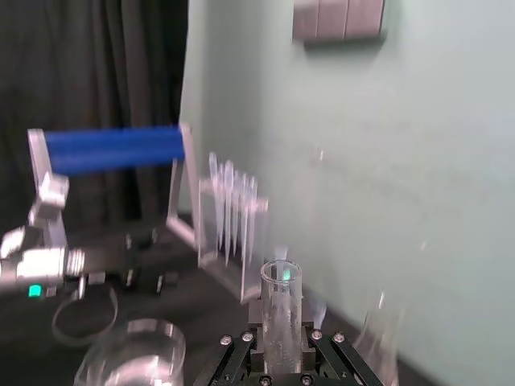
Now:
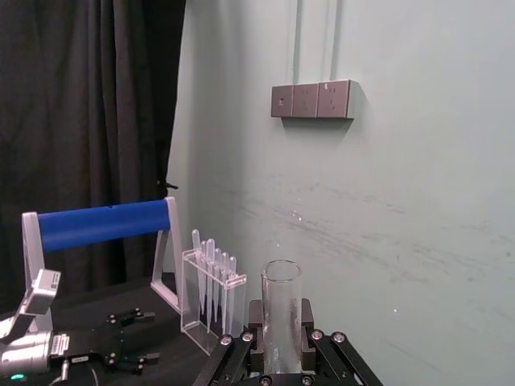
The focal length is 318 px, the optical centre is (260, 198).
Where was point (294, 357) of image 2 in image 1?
moved
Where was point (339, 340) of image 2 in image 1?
on the gripper
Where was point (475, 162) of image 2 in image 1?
out of view
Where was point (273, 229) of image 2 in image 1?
[294, 166]
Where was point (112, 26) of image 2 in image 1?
out of view
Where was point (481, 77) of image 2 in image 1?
out of view
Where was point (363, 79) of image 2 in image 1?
out of view
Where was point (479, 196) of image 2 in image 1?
out of view
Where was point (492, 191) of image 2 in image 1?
out of view
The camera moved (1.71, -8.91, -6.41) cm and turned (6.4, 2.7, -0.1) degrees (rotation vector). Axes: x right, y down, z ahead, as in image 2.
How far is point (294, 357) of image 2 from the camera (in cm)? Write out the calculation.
Match in image 1: it moved, so can't triangulate
Estimated depth ≈ 14.5 cm
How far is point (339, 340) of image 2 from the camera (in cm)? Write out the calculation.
Match in image 1: it moves with the camera, so can't triangulate
Estimated depth ≈ 14.5 cm
